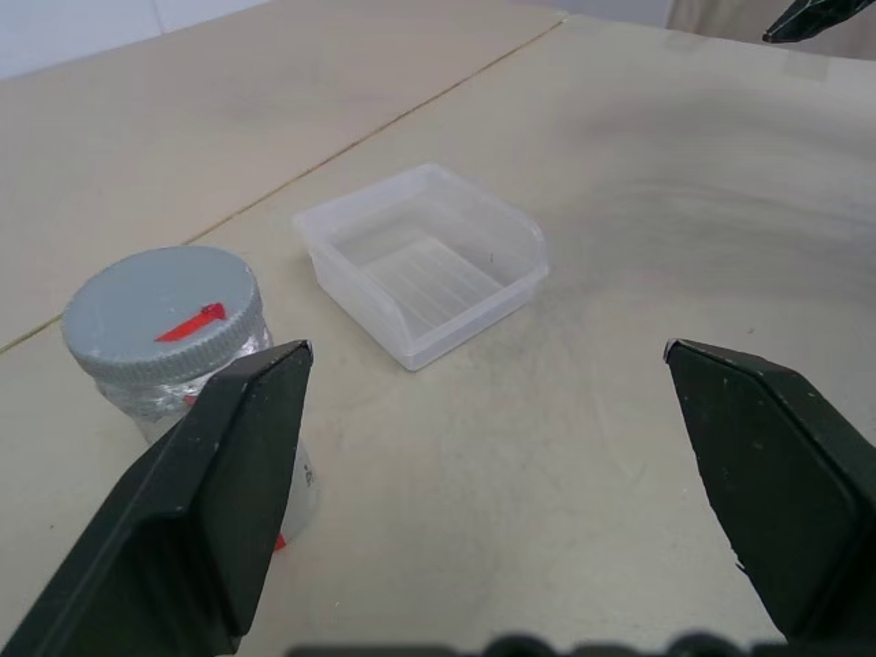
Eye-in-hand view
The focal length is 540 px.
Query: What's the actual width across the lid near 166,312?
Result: about 47 millimetres
